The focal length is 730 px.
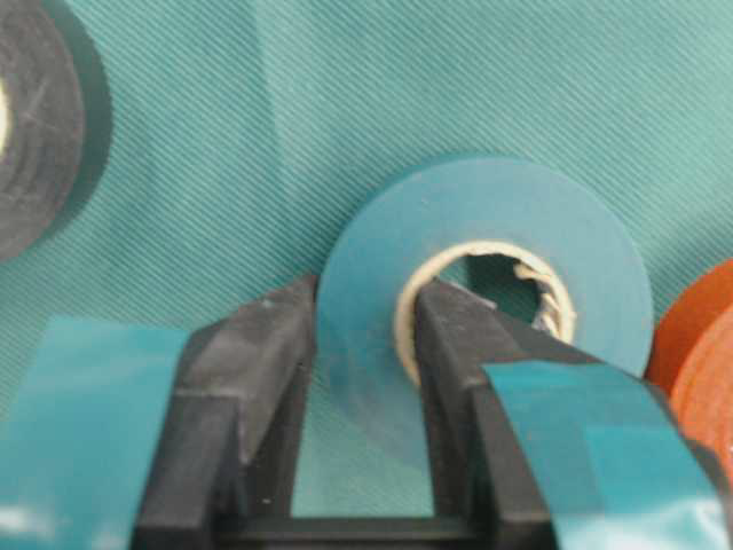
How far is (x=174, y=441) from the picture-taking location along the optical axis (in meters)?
0.074

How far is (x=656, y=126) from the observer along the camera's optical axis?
16.6 centimetres

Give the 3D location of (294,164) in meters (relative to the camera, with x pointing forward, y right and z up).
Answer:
(0.165, -0.015, 0.025)

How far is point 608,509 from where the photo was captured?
0.068 meters

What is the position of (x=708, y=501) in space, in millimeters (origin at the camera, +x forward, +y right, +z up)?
(68, 32, -21)

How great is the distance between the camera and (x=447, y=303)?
0.134 meters

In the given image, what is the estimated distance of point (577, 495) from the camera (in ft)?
0.230

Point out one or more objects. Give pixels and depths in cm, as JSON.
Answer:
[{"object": "teal tape roll", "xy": [540, 229], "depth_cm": 14.1}]

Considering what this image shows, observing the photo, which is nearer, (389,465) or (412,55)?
(412,55)

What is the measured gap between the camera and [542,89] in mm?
163

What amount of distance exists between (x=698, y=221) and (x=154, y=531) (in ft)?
0.482

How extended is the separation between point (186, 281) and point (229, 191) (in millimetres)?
23

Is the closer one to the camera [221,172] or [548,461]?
[548,461]

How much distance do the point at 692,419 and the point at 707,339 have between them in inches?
0.73

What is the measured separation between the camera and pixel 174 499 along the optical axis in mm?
67

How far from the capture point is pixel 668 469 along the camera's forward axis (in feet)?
0.238

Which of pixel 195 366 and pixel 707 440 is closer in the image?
pixel 195 366

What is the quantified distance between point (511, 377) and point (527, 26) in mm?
97
